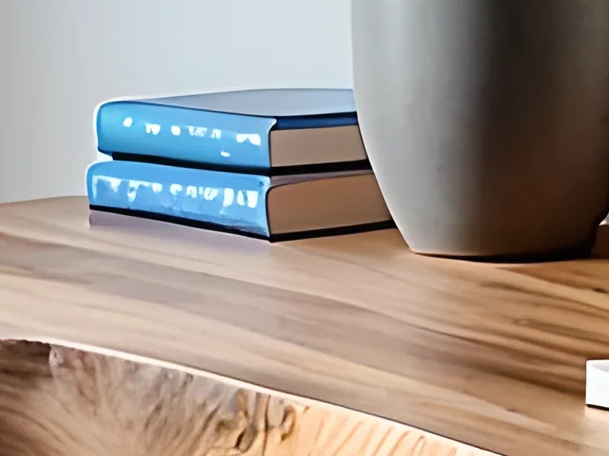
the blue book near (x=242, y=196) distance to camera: 164 centimeters
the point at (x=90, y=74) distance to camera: 211 centimeters
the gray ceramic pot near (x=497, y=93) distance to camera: 154 centimeters
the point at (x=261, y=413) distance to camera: 127 centimeters
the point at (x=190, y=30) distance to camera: 202 centimeters
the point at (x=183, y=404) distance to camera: 130 centimeters
